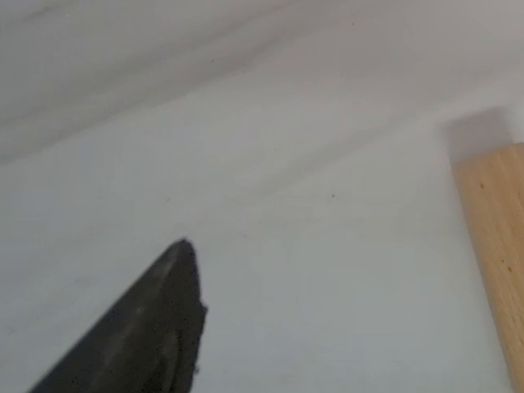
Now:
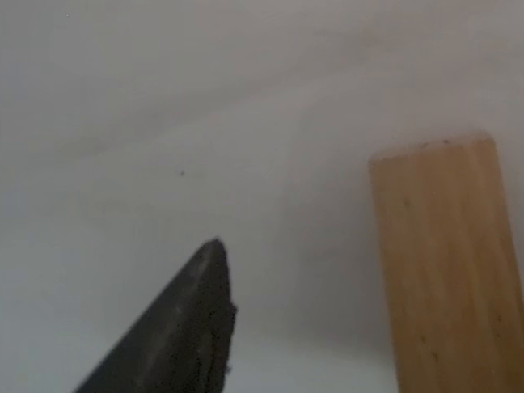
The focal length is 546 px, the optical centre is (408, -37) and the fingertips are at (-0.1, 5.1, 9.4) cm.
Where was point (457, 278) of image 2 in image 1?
[515, 224]
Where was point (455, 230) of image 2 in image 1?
[511, 197]
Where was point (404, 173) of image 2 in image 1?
[477, 168]
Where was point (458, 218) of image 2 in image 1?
[511, 190]
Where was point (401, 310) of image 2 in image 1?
[484, 247]
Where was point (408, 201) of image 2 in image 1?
[482, 184]
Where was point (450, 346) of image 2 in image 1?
[516, 262]
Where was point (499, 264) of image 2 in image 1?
out of view
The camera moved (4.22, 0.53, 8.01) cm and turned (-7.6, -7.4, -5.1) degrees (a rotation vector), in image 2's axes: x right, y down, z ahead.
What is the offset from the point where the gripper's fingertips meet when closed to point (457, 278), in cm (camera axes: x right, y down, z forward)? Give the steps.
Match in image 1: (515, 224)
Lens distortion: small
Without the rotation = (515, 224) rotated by (7.6, 7.4, 5.1) degrees = (562, 157)
Disparity in y = 157 − 278 = -121 px
Pixels from centre = 157 − (-37) = 194 px
Depth = (focal length × move down − pixels from centre × move ahead) ÷ disparity = (546 × 0.53 − 194 × 8.01) ÷ (-121) = (289.38 − 1553.94) ÷ (-121) = -1264.56 ÷ (-121) = 10.5 cm
Right of the camera ≈ 0.9 cm
Down from the camera ≈ 5.7 cm
Offset = (right, down, depth) − fingertips = (0.9, 5.7, 10.5) − (-0.1, 5.1, 9.4) = (1.0, 0.6, 1.1) cm
Is that point where the fingertips would close? maybe
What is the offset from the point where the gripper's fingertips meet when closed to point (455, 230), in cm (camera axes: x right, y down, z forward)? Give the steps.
Match in image 1: (511, 197)
Lens distortion: small
Without the rotation = (511, 197) rotated by (7.6, 7.4, 5.1) degrees = (561, 132)
Disparity in x = 561 − 455 = 106 px
Pixels from centre = 561 − 408 = 153 px
Depth = (focal length × move right − pixels from centre × move ahead) ÷ disparity = (546 × 4.22 − 153 × 8.01) ÷ 106 = (2304.12 − 1225.53) ÷ 106 = 1078.59 ÷ 106 = 10.2 cm
Right of the camera ≈ 0.9 cm
Down from the camera ≈ 4.6 cm
Offset = (right, down, depth) − fingertips = (0.9, 4.6, 10.2) − (-0.1, 5.1, 9.4) = (1.0, -0.5, 0.8) cm
Is that point where the fingertips would close? maybe
